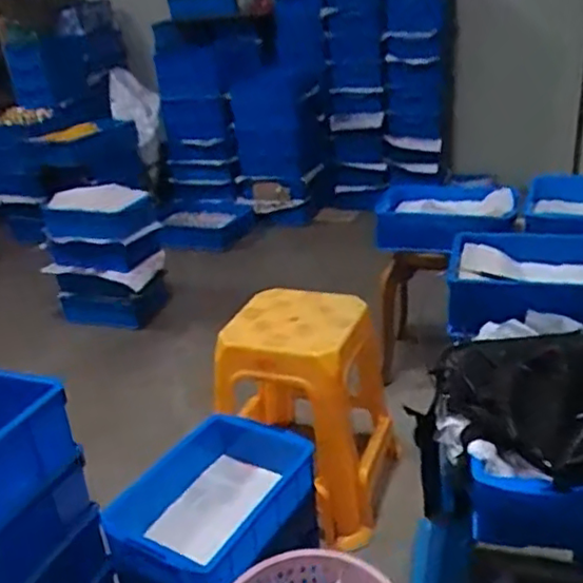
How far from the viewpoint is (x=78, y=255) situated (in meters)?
2.422

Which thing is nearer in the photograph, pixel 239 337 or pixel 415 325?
pixel 239 337

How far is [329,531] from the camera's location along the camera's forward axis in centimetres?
145.2

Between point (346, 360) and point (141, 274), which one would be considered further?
point (141, 274)

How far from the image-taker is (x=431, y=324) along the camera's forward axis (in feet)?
6.939

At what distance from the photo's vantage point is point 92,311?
2530 millimetres

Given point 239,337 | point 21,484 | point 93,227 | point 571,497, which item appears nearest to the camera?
point 571,497

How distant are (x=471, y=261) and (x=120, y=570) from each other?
92.2 centimetres

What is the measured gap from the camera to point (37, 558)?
1028mm

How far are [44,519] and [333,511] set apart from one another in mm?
665

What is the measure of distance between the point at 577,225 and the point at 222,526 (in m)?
0.932

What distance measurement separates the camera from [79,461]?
103.0cm

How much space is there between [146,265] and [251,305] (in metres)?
1.130

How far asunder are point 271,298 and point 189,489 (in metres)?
0.477

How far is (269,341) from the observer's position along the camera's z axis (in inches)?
55.51

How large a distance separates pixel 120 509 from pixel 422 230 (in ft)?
3.736

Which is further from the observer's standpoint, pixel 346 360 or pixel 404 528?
pixel 404 528

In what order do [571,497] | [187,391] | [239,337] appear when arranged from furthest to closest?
[187,391], [239,337], [571,497]

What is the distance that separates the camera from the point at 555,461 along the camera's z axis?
2.463 feet

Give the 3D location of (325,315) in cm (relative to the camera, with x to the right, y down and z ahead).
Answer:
(7.3, 5.3, 143.9)

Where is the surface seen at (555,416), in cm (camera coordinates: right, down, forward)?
(30.6, 14.6, 76.7)

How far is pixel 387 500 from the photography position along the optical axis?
5.182ft

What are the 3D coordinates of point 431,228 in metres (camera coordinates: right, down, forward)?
(0.394, -0.177, 1.867)
